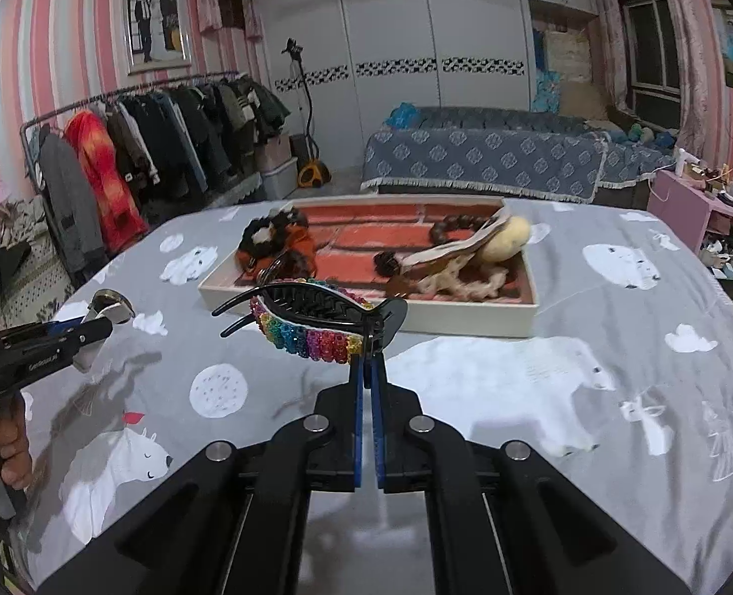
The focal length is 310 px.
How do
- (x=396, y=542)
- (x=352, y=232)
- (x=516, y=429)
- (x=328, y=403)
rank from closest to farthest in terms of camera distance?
(x=328, y=403), (x=396, y=542), (x=516, y=429), (x=352, y=232)

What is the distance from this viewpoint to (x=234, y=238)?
1.537 ft

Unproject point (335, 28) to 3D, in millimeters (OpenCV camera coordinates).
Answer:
(-327, -2900, 2389)

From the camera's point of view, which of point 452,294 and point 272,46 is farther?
point 272,46

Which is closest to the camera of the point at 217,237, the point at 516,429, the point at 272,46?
the point at 516,429

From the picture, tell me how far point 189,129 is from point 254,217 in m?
1.503

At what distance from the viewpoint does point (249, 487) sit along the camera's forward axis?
6.4 cm

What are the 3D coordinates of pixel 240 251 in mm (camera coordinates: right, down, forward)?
(-150, -54, 346)

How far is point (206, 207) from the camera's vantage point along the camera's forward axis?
1.842m

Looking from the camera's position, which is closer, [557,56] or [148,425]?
[148,425]

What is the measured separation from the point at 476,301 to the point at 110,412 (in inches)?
14.47

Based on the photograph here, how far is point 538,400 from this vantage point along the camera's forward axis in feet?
0.593

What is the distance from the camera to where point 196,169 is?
153.4 centimetres

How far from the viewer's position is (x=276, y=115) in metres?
2.181

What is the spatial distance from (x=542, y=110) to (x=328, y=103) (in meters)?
2.406

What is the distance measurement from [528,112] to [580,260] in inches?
125.18

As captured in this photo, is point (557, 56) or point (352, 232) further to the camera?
point (557, 56)

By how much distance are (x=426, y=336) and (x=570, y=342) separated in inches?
4.84

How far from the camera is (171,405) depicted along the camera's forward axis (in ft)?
0.709

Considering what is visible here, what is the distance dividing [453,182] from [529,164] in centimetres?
40.4

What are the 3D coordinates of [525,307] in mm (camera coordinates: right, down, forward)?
(120, 8, 212)

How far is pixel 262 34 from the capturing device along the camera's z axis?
2460 mm

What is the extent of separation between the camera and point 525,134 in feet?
3.921
